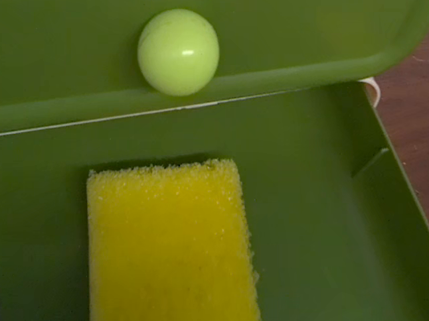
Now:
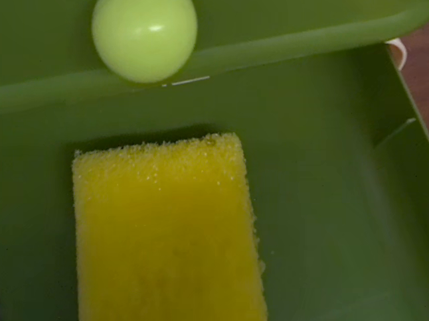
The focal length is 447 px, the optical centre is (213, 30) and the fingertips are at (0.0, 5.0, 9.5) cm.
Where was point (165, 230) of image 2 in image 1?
[168, 244]
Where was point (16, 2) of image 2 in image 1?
[77, 25]
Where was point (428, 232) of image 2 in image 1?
[399, 251]
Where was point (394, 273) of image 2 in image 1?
[371, 292]
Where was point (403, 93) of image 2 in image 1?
[378, 126]
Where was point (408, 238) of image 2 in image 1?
[383, 259]
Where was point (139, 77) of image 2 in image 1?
[174, 90]
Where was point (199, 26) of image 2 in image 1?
[220, 54]
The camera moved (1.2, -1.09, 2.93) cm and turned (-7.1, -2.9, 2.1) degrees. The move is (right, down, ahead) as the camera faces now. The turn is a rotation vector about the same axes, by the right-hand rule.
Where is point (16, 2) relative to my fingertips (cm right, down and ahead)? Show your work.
In image 1: (77, 25)
Lens distortion: small
Corrected for the turn = (77, 25) rotated by (7.1, 2.9, -2.1) degrees = (99, -26)
Disparity in x = 99 − 16 = 83 px
Pixels from centre = 99 − 213 = -114 px
Depth = (focal length × move right − pixels from centre × move ahead) ÷ disparity = (447 × 1.2 − (-114) × 2.93) ÷ 83 = (536.4 − (-334.02)) ÷ 83 = 870.42 ÷ 83 = 10.5 cm
Right of the camera = (x − centre x) × depth ÷ focal length = (16 − 213) × 10.5 ÷ 447 = -4.6 cm
Down from the camera = (y − centre y) × depth ÷ focal length = (2 − 30) × 10.5 ÷ 447 = -0.7 cm
Offset = (right, down, depth) − fingertips = (-4.6, -0.7, 10.5) − (0.0, 5.0, 9.5) = (-4.6, -5.7, 1.0) cm
Between the fingers? no
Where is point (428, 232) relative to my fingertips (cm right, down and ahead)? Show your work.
In image 1: (399, 251)
Lens distortion: small
Corrected for the turn = (399, 251) rotated by (7.1, 2.9, -2.1) degrees = (423, 183)
Disparity in y = 183 − 232 = -49 px
Pixels from centre = 183 − 30 = 153 px
Depth = (focal length × move down − pixels from centre × move ahead) ÷ disparity = (447 × (-1.09) − 153 × 2.93) ÷ (-49) = (-487.23 − 448.29) ÷ (-49) = -935.52 ÷ (-49) = 19.1 cm
Right of the camera ≈ 9.2 cm
Down from the camera ≈ 8.0 cm
Offset = (right, down, depth) − fingertips = (9.2, 8.0, 19.1) − (0.0, 5.0, 9.5) = (9.2, 3.0, 9.6) cm
Between the fingers? no
